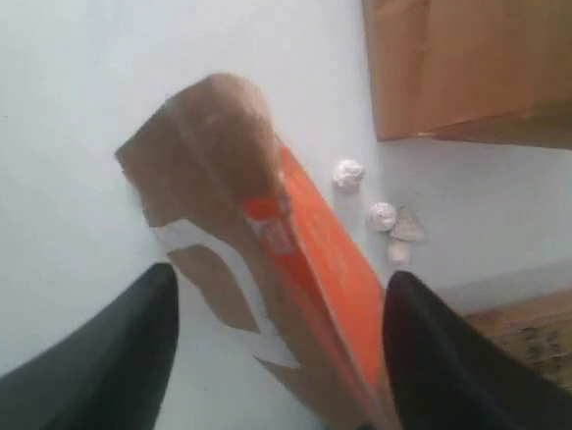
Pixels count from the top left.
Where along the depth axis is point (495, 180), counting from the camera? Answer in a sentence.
I'd estimate 31.3 centimetres.
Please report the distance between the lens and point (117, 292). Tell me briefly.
25.9 centimetres.
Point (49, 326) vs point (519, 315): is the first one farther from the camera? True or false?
false
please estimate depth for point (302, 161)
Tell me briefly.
28.0 centimetres, roughly.
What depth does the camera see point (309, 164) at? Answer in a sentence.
That's 28.1 centimetres.
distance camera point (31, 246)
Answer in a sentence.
Point (31, 246) sits about 24.8 centimetres away.
